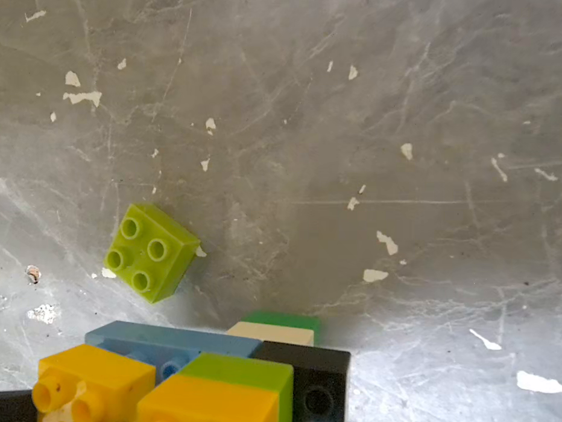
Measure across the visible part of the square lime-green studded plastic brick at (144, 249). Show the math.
Real size ≈ 3.5 cm
Edges: (116, 232), (184, 273)
Apparent size = √((184 - 116)² + (273 - 232)²) = 79 px
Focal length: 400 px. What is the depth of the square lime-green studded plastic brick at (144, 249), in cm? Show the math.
Distance = focal length × real size / apparent size = 400 × 3.5 / 79 = 17.7 cm
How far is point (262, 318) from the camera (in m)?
0.18
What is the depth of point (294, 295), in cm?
18.2
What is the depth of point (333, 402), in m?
0.12
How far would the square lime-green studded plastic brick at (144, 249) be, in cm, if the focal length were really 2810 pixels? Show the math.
Distance = focal length × real size / apparent size = 2810 × 3.5 / 79 = 124.5 cm
